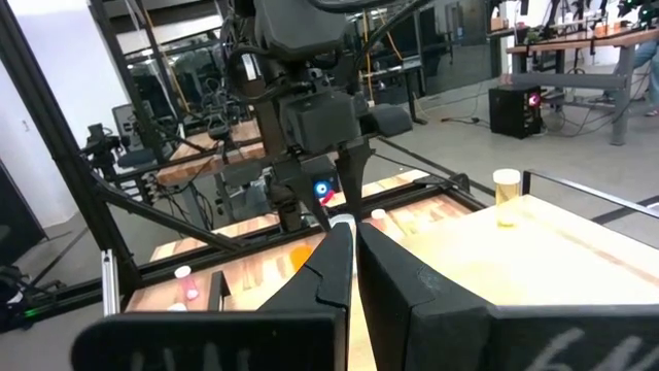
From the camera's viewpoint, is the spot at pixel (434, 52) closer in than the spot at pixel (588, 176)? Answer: no
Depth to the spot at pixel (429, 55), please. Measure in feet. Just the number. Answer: 16.2
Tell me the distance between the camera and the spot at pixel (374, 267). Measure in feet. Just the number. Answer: 0.3
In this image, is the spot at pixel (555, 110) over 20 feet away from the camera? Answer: no
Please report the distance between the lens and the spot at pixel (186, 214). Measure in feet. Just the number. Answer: 6.1
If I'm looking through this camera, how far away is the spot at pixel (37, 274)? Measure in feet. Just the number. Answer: 9.2
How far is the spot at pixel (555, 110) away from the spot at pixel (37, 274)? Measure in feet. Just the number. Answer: 17.0
